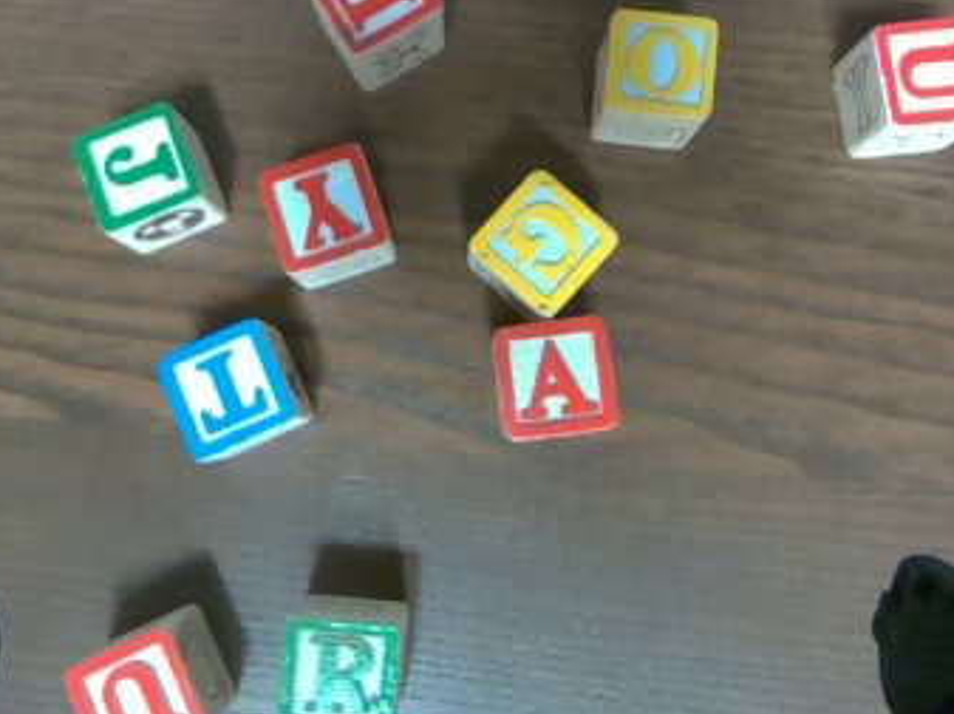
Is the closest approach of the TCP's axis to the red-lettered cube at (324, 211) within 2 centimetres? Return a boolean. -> False
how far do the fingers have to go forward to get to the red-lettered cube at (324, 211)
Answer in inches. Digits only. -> 6
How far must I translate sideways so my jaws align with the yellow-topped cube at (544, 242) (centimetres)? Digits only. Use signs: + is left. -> -3
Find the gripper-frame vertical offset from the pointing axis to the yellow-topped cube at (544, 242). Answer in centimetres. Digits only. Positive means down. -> 3
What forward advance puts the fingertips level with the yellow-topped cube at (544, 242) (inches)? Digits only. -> 6
